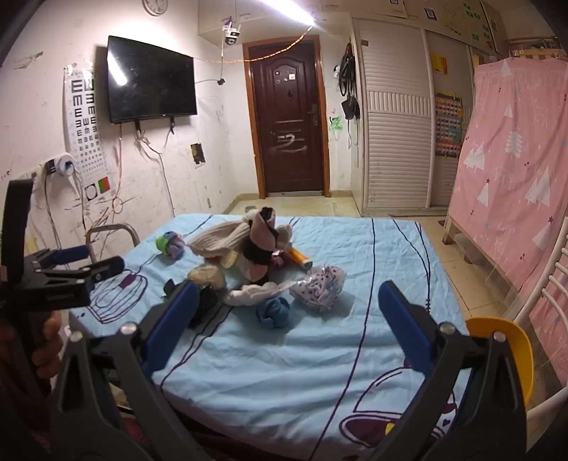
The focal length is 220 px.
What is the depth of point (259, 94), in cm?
231.5
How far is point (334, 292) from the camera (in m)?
0.236
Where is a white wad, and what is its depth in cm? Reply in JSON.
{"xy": [256, 291], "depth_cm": 21.8}
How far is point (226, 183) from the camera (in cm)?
248.3
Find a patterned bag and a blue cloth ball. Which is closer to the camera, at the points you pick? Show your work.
Patterned bag: pixel (320, 287), depth ≈ 24.0 cm
Blue cloth ball: pixel (273, 312), depth ≈ 21.0 cm
Compare the depths: 21.0 < 24.0
Closer to the camera: blue cloth ball
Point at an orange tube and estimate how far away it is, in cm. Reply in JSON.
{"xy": [300, 259], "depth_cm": 31.5}
